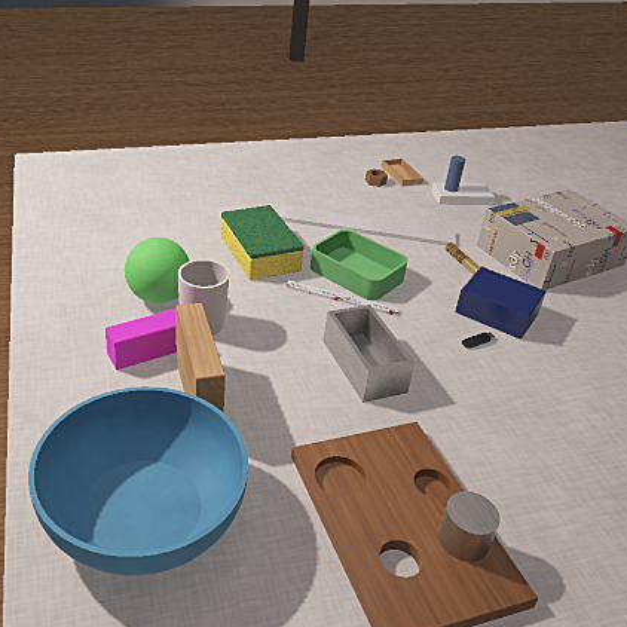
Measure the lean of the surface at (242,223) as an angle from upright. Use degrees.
90
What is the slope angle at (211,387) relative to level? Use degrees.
90
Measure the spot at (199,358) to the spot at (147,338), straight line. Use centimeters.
9
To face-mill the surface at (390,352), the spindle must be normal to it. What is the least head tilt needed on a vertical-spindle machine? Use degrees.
89
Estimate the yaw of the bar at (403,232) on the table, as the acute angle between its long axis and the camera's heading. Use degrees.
87
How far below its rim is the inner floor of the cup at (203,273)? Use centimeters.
6
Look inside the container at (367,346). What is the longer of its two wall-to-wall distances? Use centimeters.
8
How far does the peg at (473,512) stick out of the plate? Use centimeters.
3
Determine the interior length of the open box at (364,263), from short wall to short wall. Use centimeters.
9
